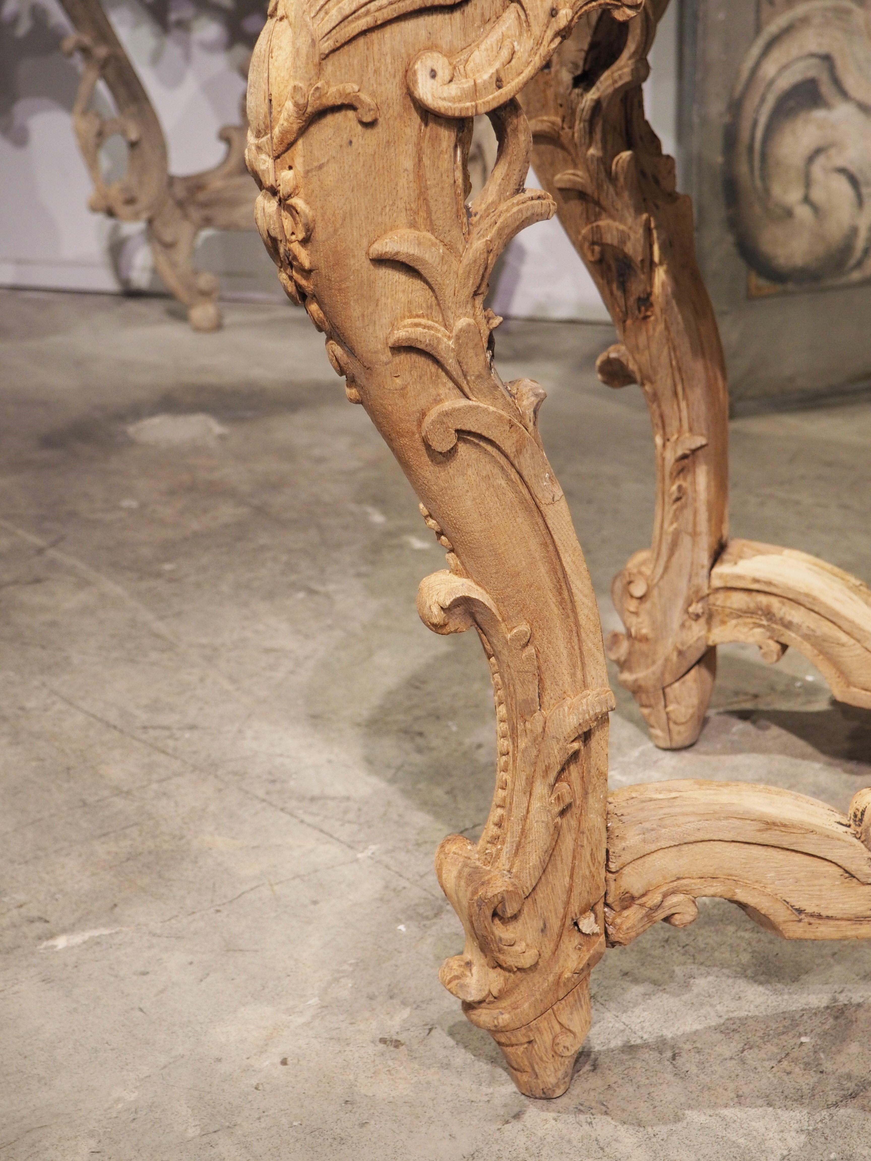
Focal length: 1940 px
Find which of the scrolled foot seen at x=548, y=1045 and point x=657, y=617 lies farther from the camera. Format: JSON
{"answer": "point x=657, y=617"}
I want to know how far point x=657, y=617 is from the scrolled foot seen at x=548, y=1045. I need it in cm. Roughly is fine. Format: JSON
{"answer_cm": 48}
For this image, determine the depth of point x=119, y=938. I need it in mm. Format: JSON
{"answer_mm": 1454}
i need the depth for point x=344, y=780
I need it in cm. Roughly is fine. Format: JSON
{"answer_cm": 166}
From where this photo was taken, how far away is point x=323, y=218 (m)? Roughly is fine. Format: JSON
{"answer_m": 1.07}
